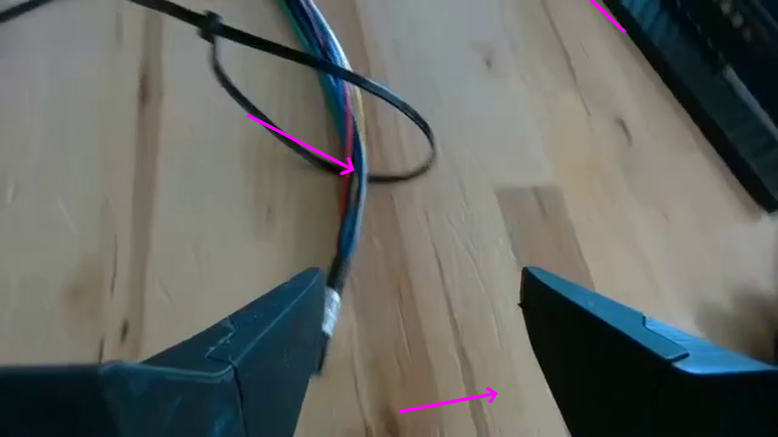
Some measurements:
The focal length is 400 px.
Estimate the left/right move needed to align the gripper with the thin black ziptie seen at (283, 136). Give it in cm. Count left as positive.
6.3
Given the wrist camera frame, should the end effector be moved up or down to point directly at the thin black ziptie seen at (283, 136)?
up
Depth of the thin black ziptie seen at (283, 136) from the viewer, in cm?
19.4
